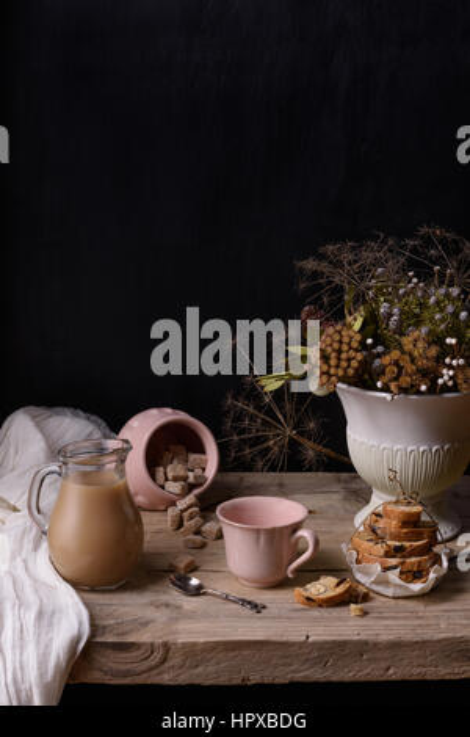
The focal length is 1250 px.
Say whether the surface at (52, 110) sits closer to the lens than the silver teaspoon at (201, 590) does.
nope
Say whether the pink ceramic jar at (159, 439) sits closer to the lens than the pink ceramic mug at (265, 538) does.
nope
Say whether the surface at (306, 61) sits closer to the lens than the glass pitcher at (90, 515) does.
nope
